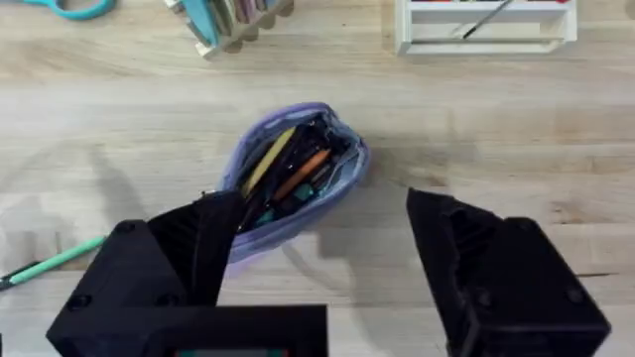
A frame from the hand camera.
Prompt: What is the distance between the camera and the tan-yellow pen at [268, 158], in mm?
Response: Approx. 380 mm

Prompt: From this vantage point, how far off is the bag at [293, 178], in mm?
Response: Approx. 390 mm

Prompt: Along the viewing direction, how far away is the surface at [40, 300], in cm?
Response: Approx. 41.7 cm

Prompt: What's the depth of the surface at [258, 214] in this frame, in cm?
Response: Approx. 37.8 cm

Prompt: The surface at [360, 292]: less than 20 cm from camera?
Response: No

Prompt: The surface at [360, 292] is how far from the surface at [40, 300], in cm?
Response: Approx. 36.8 cm

